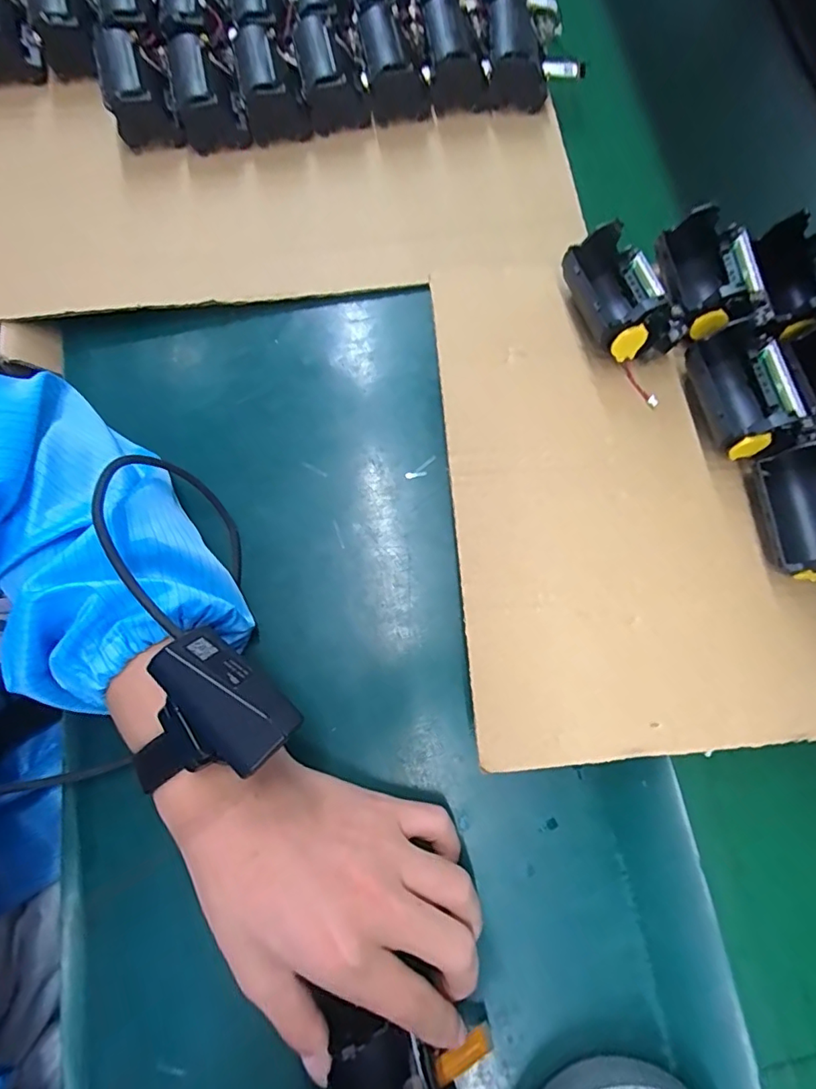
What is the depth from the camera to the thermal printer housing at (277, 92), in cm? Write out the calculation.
Opposite edges: (253, 23), (283, 141)
Physical size across the line of sight ≈ 9.0 cm
Size in the image = sqrt((283 - 253)^2 + (141 - 23)^2) = 122 px
Focal length ≈ 500 px
Depth = focal length * physical size / size in the image = 500 * 9.0 / 122 = 36.9 cm
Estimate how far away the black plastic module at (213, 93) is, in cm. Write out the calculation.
Opposite edges: (183, 32), (222, 149)
Physical size across the line of sight ≈ 9.1 cm
Size in the image = sqrt((222 - 183)^2 + (149 - 32)^2) = 123 px
Depth = focal length * physical size / size in the image = 500 * 9.1 / 123 = 37.0 cm
